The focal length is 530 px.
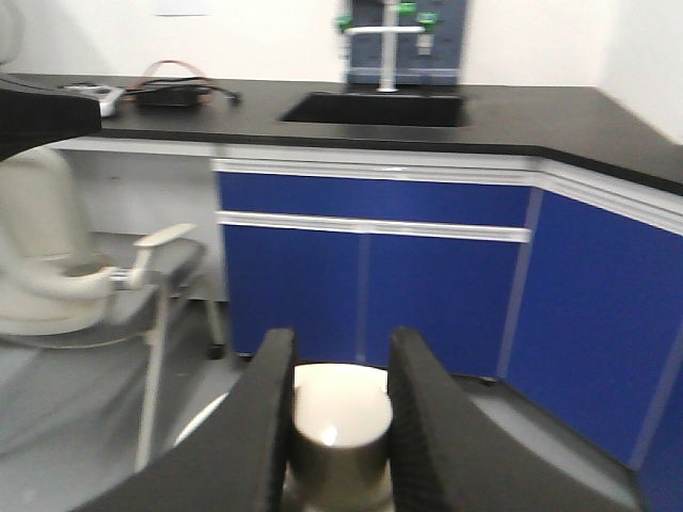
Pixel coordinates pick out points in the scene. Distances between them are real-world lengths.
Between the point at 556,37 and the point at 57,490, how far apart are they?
1907 mm

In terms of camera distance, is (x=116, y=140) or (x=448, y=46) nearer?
(x=116, y=140)

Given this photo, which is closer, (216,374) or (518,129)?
(518,129)

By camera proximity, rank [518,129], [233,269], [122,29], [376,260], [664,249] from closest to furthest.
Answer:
[664,249], [518,129], [376,260], [233,269], [122,29]

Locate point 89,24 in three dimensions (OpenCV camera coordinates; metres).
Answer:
(-0.915, -0.797, 1.943)

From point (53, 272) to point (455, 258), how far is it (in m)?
0.895

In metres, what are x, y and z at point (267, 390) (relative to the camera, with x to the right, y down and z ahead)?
(-0.012, 0.026, 0.089)

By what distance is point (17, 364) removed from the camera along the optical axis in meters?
1.689

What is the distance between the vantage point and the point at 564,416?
1.315 meters

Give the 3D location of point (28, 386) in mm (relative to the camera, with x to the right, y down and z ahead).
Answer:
(-933, 445, 1591)

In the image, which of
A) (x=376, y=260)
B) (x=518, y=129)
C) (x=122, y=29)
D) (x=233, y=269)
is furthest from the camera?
(x=122, y=29)

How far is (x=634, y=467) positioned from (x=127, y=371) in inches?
55.29

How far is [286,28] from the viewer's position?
1.827 metres

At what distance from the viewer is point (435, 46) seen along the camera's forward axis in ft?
5.636

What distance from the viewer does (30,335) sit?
1.115 m

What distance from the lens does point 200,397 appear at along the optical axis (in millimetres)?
1534

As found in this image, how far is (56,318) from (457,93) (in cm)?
128.2

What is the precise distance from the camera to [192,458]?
0.240 ft

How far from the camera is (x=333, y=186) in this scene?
4.228ft

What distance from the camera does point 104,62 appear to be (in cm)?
199.5

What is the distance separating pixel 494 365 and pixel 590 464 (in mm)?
320

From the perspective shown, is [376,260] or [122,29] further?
[122,29]

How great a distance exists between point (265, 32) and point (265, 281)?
36.77 inches
